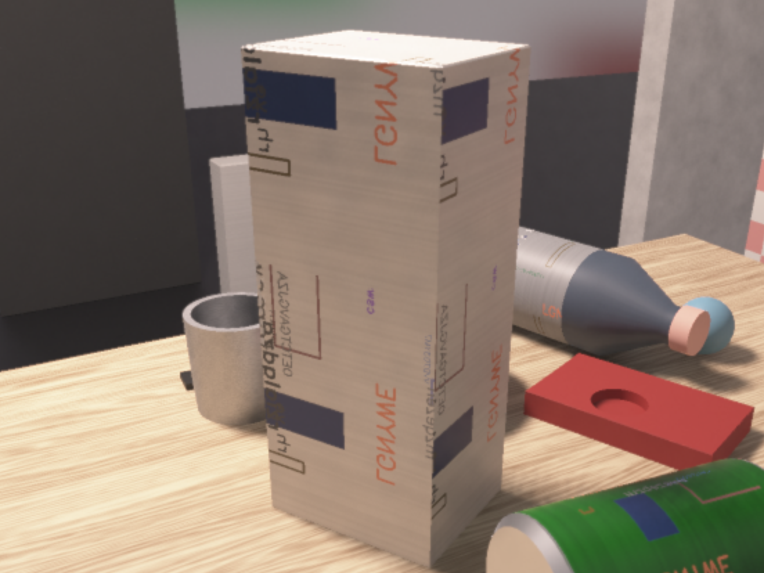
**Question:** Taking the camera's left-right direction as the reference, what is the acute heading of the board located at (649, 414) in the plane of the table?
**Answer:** 39°

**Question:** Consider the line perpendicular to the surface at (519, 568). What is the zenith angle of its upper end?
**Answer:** 90°

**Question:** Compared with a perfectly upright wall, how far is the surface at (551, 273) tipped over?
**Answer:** 39°

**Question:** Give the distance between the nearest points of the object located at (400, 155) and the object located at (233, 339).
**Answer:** 6cm

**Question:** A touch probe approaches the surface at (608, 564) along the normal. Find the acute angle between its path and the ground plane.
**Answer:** 59°

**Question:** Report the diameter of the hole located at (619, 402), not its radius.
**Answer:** 3cm

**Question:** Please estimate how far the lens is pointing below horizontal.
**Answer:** 21°

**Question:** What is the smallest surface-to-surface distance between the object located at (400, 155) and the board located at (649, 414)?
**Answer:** 8cm

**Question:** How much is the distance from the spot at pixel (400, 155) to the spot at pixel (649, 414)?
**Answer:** 25cm

